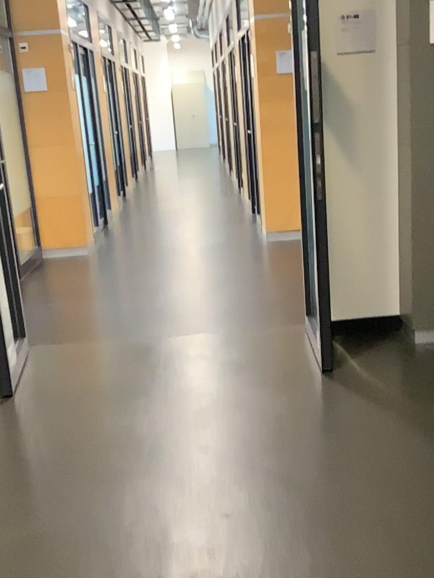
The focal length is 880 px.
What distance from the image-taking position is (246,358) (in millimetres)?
4784

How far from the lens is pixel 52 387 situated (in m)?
4.60

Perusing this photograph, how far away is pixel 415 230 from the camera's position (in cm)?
480

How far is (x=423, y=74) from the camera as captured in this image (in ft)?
15.3

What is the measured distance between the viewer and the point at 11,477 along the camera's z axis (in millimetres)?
3494

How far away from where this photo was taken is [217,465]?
136 inches

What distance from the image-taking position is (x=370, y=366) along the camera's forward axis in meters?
4.52

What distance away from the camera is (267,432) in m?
3.76

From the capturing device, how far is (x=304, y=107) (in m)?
4.21
